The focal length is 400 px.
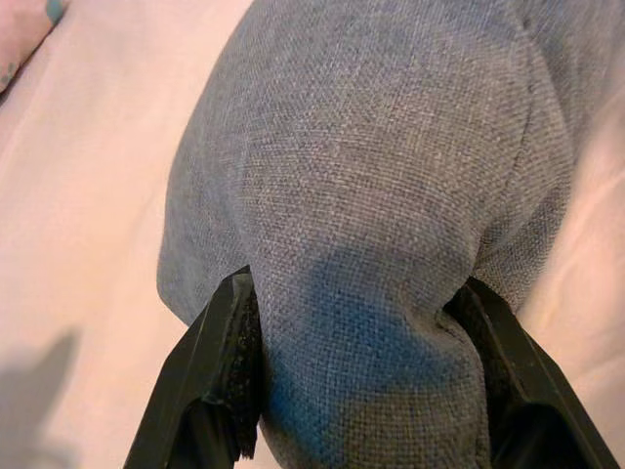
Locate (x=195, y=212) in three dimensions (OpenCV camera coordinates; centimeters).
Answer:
(-3.8, -0.6, 13.2)

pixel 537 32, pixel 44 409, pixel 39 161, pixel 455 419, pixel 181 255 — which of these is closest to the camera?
pixel 455 419

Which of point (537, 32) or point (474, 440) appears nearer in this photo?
point (474, 440)

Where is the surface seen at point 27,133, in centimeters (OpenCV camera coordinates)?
(-35.9, -12.1, 50.2)

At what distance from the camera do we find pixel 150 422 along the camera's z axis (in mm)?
61

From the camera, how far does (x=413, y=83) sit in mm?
72

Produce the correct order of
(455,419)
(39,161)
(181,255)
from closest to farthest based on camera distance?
(455,419)
(181,255)
(39,161)

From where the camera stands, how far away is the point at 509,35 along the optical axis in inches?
2.97

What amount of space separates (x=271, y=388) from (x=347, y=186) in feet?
0.130

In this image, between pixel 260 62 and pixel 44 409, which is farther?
pixel 44 409

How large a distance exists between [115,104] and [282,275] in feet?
1.559

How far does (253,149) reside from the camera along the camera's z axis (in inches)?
3.36

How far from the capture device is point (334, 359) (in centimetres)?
6.5

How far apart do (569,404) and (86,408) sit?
313mm

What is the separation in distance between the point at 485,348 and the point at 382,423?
2.4 centimetres

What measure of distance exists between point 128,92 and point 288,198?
470mm

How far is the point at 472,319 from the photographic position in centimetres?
7.7

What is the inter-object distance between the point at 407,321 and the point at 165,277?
5.30 inches

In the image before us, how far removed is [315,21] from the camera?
0.280ft

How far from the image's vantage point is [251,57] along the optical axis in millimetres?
103

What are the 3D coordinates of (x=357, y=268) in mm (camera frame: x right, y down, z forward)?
(8, 6, 65)

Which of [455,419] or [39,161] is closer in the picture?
[455,419]

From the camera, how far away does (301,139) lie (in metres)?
0.076
